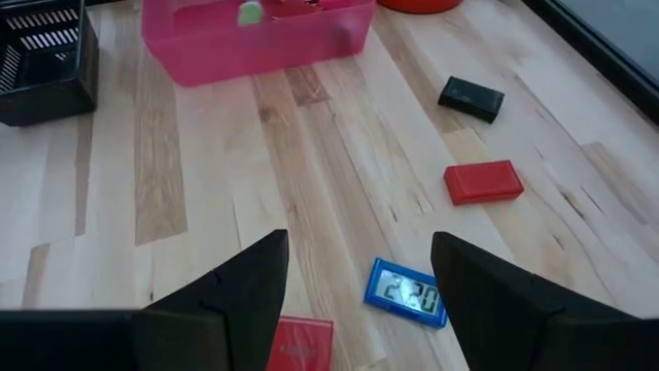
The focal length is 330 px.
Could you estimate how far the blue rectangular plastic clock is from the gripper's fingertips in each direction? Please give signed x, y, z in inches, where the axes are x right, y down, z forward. 1.8, 2.4, 5.7
